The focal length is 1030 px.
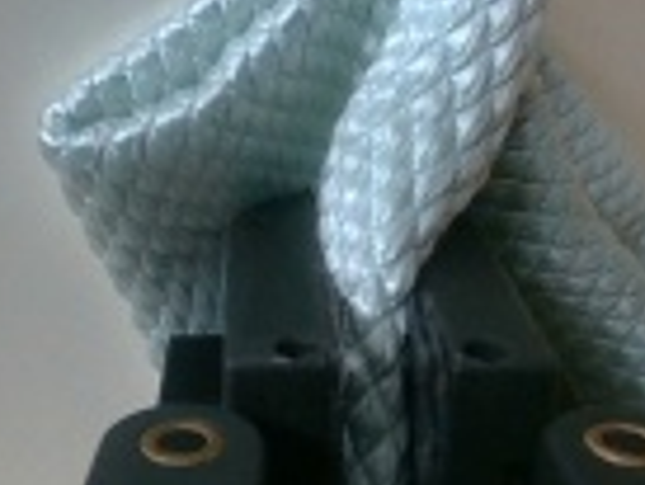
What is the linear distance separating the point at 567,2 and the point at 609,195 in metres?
0.023

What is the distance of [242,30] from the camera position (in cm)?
9.4

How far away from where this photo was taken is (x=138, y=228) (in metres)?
0.096

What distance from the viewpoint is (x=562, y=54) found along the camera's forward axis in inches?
4.61

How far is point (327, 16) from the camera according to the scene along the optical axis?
9.3 centimetres

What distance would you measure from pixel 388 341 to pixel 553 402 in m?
0.016

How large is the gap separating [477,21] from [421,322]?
0.091ft

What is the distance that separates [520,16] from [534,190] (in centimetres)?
1.7

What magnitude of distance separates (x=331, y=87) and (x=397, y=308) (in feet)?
0.074

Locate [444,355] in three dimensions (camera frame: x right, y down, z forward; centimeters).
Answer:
(0.9, 0.8, 7.7)

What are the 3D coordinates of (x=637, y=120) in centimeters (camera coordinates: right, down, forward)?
(4.0, -1.6, 13.5)

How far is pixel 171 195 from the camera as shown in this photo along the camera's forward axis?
0.095 meters

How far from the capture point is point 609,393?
0.348 ft

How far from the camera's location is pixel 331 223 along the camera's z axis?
93 millimetres

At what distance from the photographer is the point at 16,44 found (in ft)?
0.302

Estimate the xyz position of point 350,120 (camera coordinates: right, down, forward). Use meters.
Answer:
(0.002, -0.011, 0.095)

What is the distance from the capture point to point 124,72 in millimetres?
93
